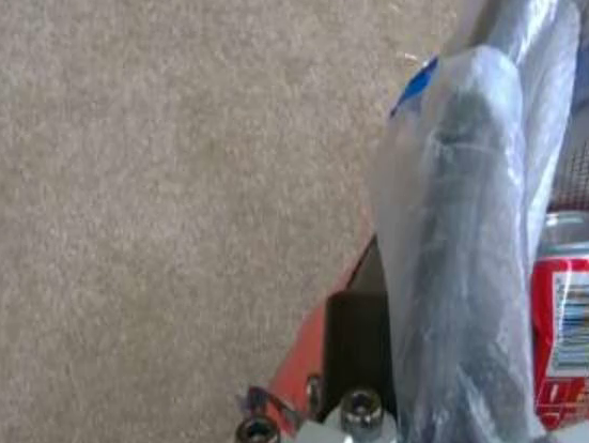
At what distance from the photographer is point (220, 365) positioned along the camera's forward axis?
383 millimetres

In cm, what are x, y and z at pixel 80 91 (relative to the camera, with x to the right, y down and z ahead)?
(-18.0, -8.2, 47.6)

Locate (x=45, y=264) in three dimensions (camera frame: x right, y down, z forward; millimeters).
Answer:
(-179, 24, 398)

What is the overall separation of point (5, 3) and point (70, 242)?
204mm

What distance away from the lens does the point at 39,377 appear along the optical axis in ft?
1.18

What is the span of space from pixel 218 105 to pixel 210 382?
205 mm

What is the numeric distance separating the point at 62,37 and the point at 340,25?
271 mm

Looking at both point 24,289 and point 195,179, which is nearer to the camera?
point 24,289

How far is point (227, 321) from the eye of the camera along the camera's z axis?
0.40 m

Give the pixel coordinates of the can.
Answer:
[577,314]

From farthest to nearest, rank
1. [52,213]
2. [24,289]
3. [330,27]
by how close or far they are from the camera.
[330,27], [52,213], [24,289]

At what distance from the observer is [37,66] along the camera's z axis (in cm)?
48.0

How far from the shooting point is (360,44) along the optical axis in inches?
22.60

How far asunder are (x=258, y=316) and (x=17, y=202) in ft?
0.63

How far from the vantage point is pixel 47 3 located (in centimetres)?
51.6

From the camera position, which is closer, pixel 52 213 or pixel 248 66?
pixel 52 213

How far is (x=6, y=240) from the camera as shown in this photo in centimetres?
40.2

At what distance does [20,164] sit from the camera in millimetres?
433
